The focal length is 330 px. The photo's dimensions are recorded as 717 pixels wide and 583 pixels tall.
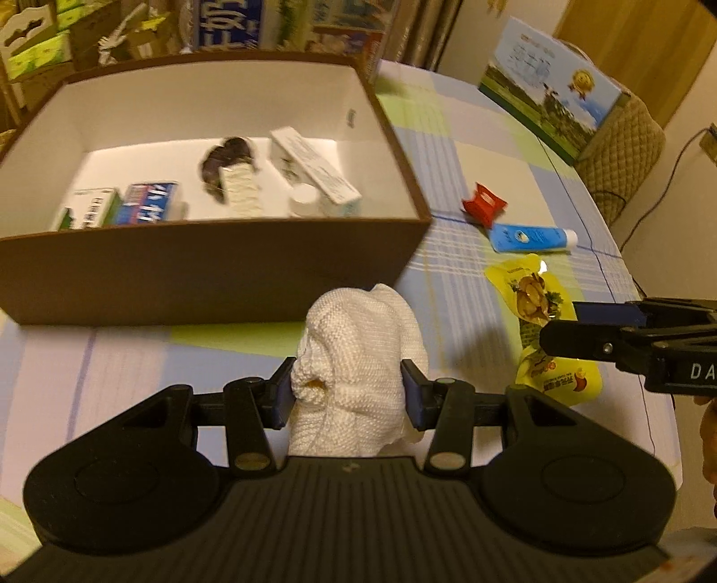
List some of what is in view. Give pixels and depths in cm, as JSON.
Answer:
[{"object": "red packet", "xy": [484, 205], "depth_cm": 35.8}, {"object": "bunched white cloth", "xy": [358, 354], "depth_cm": 12.1}, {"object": "blue tube", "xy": [531, 238], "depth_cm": 37.1}, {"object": "printed carton", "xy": [550, 89], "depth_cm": 48.3}]

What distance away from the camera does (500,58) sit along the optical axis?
532 mm

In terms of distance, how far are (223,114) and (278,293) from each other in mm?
251

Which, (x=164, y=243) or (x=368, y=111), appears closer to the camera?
(x=164, y=243)

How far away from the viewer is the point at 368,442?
0.116 metres

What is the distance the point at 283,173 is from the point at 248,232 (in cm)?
20.2

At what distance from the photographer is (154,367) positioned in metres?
0.213

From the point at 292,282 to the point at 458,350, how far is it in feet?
0.518

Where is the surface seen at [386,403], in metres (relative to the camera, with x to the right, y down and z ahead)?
(0.013, 0.044, 0.119)

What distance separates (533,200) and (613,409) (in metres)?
0.310

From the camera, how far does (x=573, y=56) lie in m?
0.404

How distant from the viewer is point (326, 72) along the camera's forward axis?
308mm

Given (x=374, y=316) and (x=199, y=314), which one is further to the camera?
(x=199, y=314)

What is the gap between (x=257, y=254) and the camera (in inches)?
6.96

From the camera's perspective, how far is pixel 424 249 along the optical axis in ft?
1.090

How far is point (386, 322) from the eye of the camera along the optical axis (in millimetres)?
144

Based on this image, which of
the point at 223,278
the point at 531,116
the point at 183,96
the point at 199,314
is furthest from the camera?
the point at 531,116

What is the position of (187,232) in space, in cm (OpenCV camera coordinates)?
(-8.1, -2.6, 15.1)
